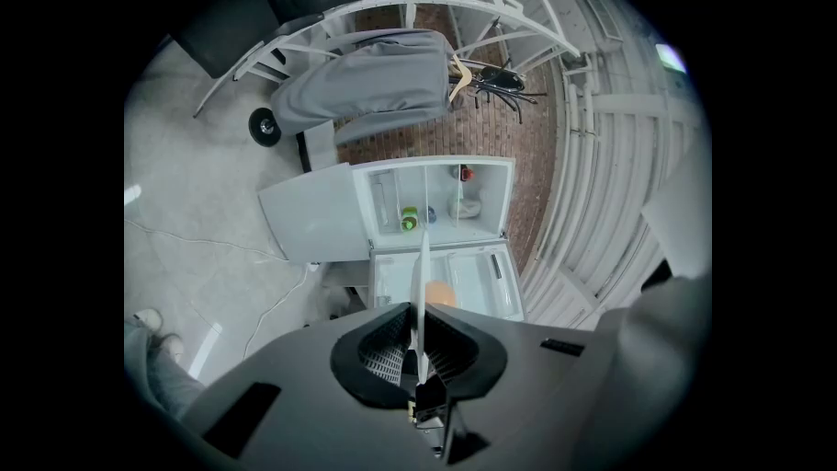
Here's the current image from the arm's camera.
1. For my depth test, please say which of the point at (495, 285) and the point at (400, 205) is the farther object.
The point at (400, 205) lies farther out.
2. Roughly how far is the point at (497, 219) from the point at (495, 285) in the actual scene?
Just about 393 millimetres.
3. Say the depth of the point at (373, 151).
Maybe 977 millimetres.
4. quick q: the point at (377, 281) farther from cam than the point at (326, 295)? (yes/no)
No
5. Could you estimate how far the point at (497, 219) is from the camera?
It's roughly 775 millimetres from the lens.
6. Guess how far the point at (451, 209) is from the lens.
The point at (451, 209) sits about 1033 millimetres away.
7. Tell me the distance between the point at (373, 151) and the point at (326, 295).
Close to 1344 millimetres.
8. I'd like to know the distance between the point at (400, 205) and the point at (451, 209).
About 406 millimetres apart.
